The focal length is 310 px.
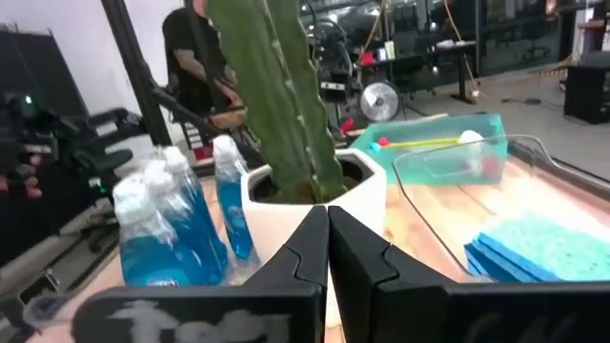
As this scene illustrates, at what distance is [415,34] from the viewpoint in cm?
424.0

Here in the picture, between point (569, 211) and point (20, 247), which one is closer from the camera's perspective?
point (569, 211)

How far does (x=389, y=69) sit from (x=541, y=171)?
165.91 inches

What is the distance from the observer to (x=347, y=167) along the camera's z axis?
0.325 m

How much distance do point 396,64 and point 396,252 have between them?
4683 millimetres

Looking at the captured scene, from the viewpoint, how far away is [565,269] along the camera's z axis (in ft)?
0.749

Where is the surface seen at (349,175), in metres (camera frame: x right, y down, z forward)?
(0.048, 0.007, 0.322)

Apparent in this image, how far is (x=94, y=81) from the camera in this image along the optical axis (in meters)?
3.389

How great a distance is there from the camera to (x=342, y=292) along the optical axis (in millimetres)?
86

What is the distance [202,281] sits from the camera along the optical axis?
32.2cm

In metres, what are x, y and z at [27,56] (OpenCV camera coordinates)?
(-2.482, -1.015, 2.775)

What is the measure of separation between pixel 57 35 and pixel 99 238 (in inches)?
88.59

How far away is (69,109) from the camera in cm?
310.3

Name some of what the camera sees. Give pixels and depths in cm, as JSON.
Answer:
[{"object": "desk", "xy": [462, 49], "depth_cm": 423.8}, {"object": "floor fan", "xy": [378, 100], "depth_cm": 383.9}]

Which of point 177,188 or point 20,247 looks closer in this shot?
point 177,188

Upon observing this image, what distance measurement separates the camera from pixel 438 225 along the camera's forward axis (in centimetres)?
41.1

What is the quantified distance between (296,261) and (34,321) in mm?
468

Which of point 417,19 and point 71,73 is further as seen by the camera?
point 417,19
